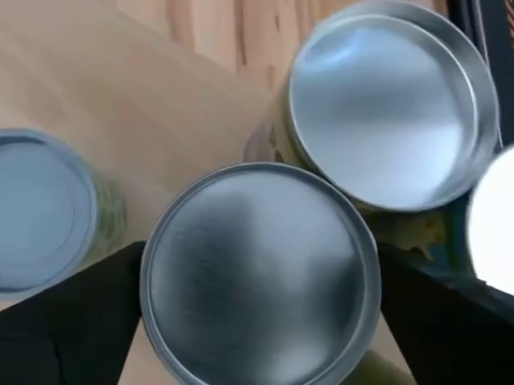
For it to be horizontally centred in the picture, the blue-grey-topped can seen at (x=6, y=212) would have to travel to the right.
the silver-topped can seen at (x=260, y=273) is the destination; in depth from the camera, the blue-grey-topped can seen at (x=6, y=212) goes closer
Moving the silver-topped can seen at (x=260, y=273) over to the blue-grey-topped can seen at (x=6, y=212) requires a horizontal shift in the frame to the left.
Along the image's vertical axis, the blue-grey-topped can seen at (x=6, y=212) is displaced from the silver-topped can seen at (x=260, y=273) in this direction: up.
